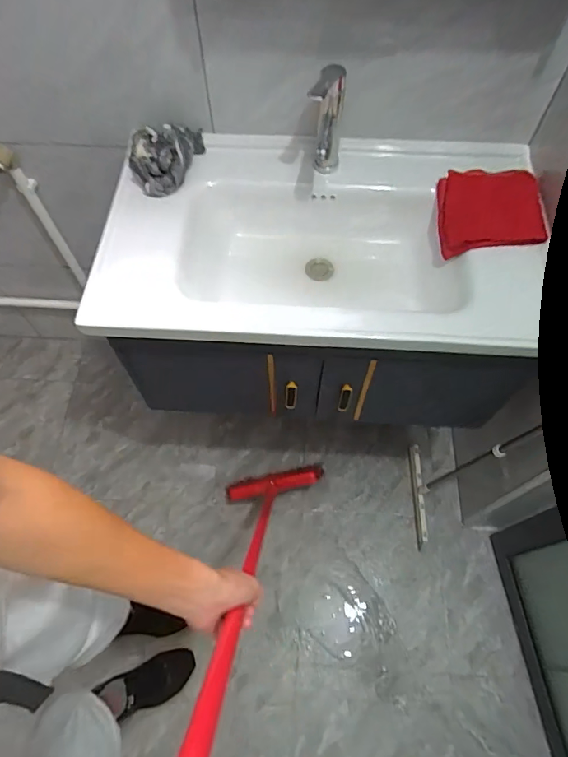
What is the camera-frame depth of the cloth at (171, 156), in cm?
93.0
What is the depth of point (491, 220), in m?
0.86
